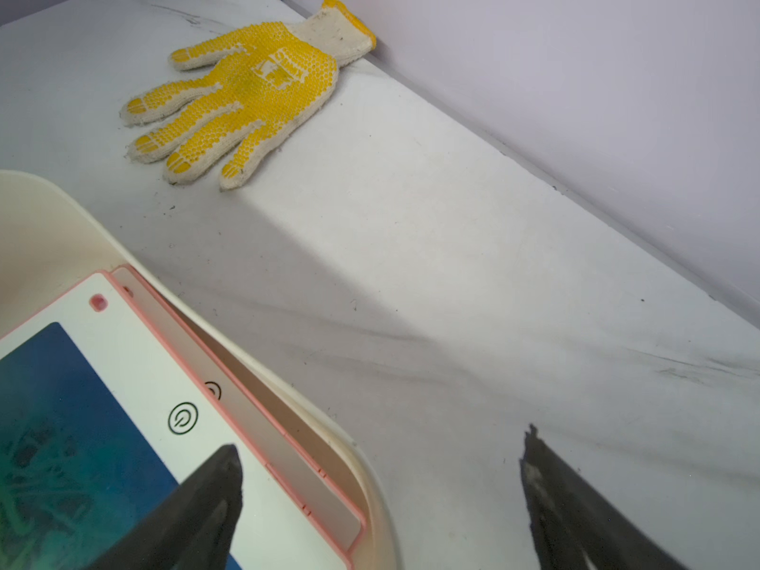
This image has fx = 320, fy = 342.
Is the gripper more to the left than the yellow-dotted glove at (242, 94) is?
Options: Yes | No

No

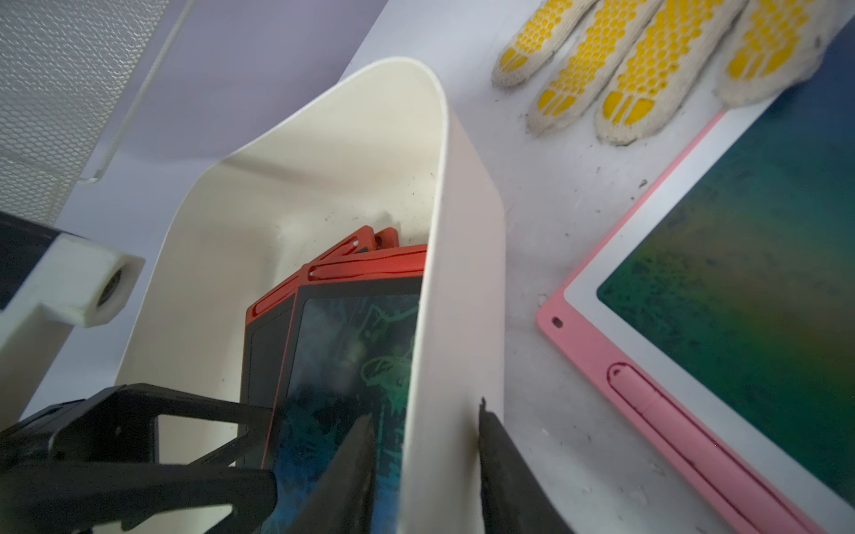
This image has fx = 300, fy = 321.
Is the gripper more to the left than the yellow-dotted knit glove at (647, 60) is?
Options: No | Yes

Yes

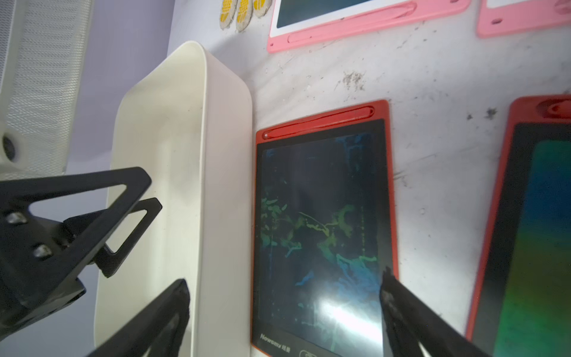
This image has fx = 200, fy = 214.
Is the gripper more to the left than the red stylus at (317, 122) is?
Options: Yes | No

Yes

